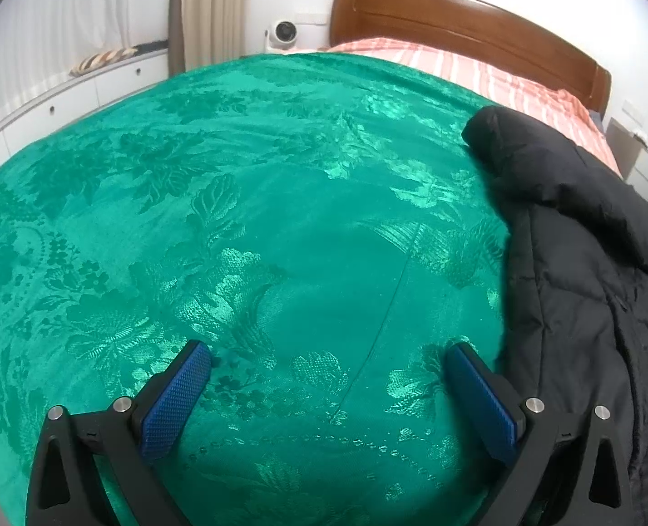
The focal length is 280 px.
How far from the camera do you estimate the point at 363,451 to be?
0.240 feet

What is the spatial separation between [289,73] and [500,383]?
53.6cm

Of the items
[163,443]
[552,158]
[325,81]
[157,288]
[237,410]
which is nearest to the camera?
[163,443]

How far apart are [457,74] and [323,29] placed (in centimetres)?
117.1

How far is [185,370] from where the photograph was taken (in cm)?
7.5

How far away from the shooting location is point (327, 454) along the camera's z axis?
7.2cm

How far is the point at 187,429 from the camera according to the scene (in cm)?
7.2

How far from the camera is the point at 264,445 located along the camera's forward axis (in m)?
0.07

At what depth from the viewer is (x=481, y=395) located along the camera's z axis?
7.1cm

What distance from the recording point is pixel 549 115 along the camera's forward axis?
927mm

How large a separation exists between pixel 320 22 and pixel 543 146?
218.4 centimetres

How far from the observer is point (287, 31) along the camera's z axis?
1.48m

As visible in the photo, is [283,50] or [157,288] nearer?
[157,288]

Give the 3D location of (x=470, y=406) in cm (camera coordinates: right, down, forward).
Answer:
(4.9, 4.8, 7.7)

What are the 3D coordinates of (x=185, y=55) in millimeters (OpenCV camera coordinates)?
(-935, -1393, 1345)

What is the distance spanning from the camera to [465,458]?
0.07 meters

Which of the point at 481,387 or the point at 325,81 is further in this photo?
the point at 325,81

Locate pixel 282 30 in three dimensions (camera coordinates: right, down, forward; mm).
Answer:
(-293, -1604, 1447)

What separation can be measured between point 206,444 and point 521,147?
0.28m

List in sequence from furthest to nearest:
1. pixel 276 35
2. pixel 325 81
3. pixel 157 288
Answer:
1. pixel 276 35
2. pixel 325 81
3. pixel 157 288

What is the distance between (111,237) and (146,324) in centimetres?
6.7

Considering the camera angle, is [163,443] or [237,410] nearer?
[163,443]

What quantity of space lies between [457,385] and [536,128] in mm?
238
